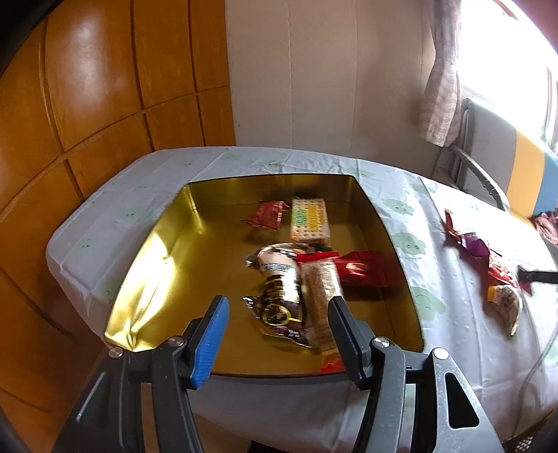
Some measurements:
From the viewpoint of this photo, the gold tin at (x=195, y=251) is 279 mm away.
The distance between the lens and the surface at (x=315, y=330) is 174 mm.
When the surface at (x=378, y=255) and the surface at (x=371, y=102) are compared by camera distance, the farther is the surface at (x=371, y=102).
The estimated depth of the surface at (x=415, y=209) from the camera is 329 mm.
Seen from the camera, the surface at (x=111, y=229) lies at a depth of 327 mm.
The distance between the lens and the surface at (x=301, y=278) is 208 mm.
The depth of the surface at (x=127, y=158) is 626 mm.
